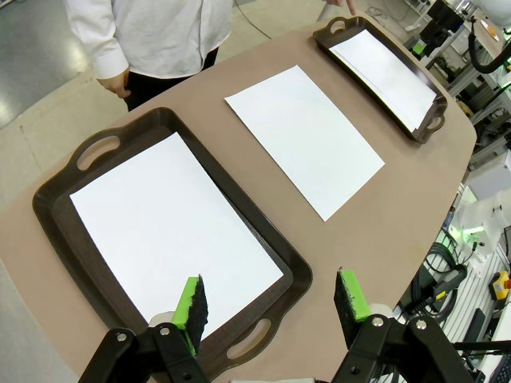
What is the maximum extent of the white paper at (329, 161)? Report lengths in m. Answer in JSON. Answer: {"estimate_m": 0.293}
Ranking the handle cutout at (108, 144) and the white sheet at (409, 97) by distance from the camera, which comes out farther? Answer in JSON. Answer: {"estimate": "white sheet"}
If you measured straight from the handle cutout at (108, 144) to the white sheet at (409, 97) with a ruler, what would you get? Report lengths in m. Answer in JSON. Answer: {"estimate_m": 0.732}
